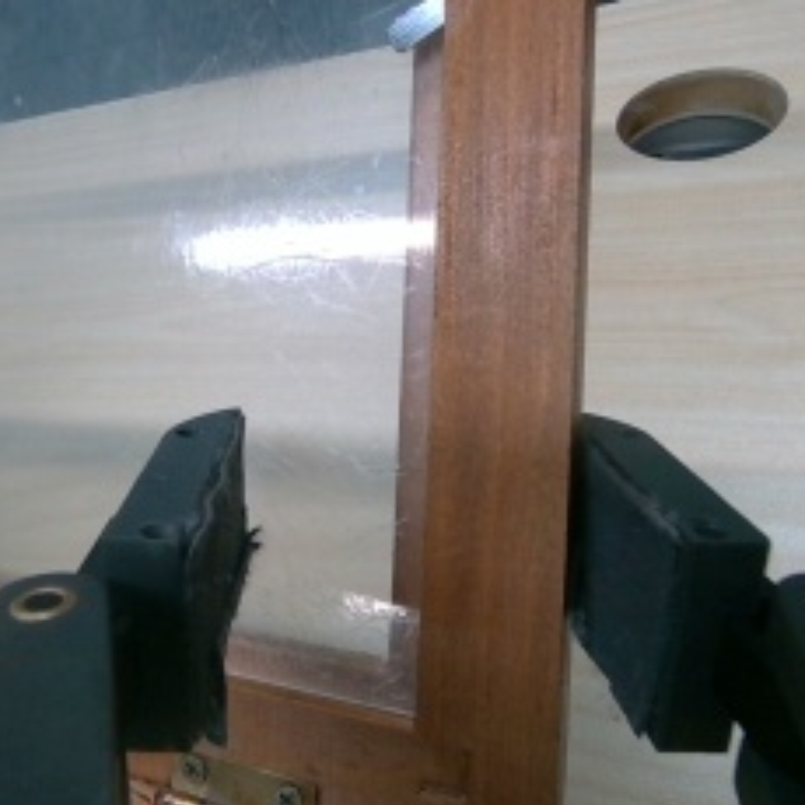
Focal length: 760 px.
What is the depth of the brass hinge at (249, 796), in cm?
9.2
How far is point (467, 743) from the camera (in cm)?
8.4
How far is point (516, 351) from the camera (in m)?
0.09
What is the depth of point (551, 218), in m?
0.09
